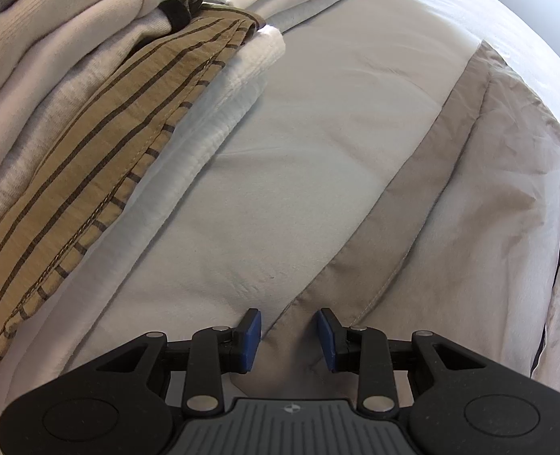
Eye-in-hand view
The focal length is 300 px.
- i need the depth for the tan striped garment @ <101, 149>
I need it in cm.
- roughly 10.5 centimeters
- Where along the depth axis is the white bed sheet @ <310, 145>, counting from the camera, in cm?
- roughly 21.7 centimeters
- What distance separates the beige cloth @ <503, 169> from the camera, in cm?
- roughly 26.0 centimeters
- Estimate the camera's range to the surface at <239, 135>. I need it in cm.
- roughly 20.8 centimeters
- Is the separation between the surface at <72, 186> and the camera under 20 centimeters? True or false?
- true
- Please estimate how far the white bed sheet @ <310, 145> lies from the surface at <165, 208>. I need it in cm.
- roughly 11.5 centimeters
- How far away from the viewer does the surface at <379, 225> sit, in cm?
- roughly 20.7 centimeters
- Please report the distance between the lens and the surface at <165, 208>. I need it in cm.
- roughly 16.7 centimeters
